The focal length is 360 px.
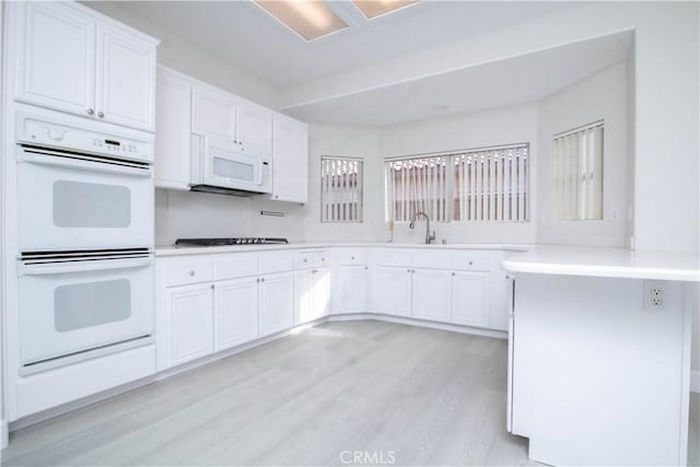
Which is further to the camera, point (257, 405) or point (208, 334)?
point (208, 334)

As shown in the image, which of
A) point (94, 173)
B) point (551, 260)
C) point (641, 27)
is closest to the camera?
point (551, 260)

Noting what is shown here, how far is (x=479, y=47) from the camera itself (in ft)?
9.88

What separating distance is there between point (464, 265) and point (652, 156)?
165 cm

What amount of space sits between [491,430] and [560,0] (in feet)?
9.48

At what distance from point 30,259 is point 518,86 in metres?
3.88

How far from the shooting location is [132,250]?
2.17m

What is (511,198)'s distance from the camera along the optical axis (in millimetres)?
3939

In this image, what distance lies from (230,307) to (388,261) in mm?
1787

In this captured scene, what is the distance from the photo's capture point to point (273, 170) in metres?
3.61

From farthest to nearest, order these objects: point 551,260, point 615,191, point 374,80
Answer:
point 374,80 > point 615,191 > point 551,260

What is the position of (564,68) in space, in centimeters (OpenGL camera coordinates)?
(181, 139, -301)

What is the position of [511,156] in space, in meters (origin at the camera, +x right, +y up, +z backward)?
(1.78, 0.84, -3.94)

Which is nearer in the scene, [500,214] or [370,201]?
[500,214]

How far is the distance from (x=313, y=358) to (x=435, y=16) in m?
2.83

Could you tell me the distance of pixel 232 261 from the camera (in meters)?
2.78

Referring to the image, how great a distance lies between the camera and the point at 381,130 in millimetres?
4746

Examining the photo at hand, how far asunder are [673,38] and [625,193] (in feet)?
3.45

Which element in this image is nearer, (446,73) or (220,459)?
(220,459)

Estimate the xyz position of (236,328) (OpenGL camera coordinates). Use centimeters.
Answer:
(-89, -75, -281)

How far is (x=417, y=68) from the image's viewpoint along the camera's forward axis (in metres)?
3.30

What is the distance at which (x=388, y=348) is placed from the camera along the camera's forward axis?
3037mm

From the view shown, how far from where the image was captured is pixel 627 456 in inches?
55.6
